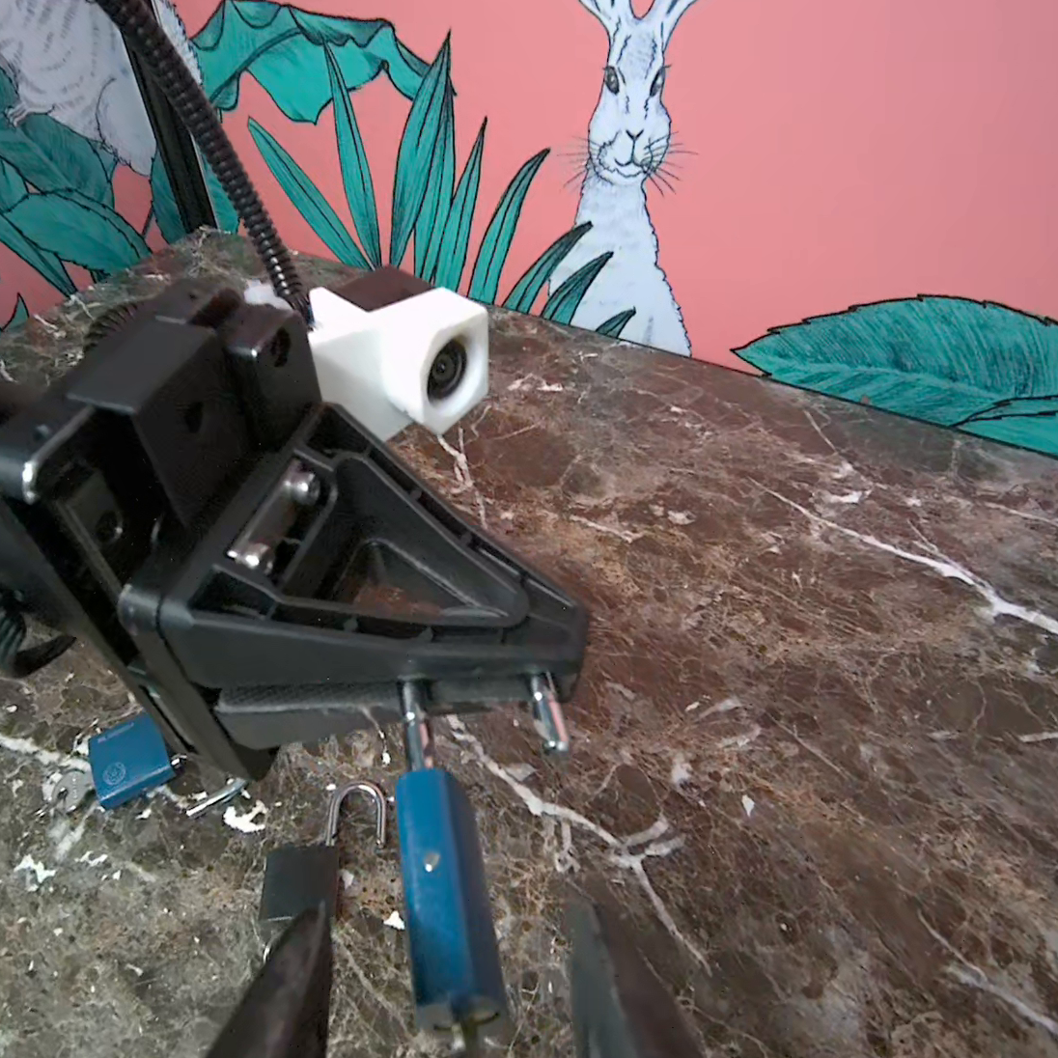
Which way would a fan aimed from the blue padlock at (462, 996) at the smaller dark padlock at (301, 868) push the air, right or left as seen by the camera?
A. right
B. left
B
If the frame were rotated by two half-turns, where would the smaller dark padlock at (301, 868) sit relative to the blue padlock at (462, 996), left or right?
A. right
B. left
B
